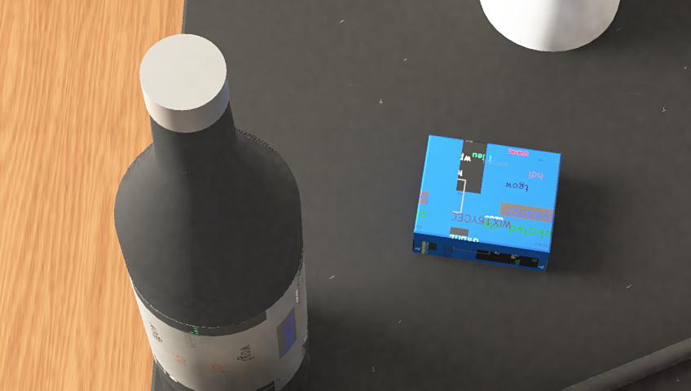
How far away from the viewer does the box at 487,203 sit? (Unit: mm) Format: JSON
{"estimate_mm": 869}
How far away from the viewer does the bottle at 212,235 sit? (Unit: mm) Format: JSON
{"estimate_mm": 655}
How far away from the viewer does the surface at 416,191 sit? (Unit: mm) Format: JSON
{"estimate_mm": 901}
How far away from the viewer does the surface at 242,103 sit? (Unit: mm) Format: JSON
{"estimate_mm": 923}
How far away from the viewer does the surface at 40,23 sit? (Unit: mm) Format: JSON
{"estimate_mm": 2040}
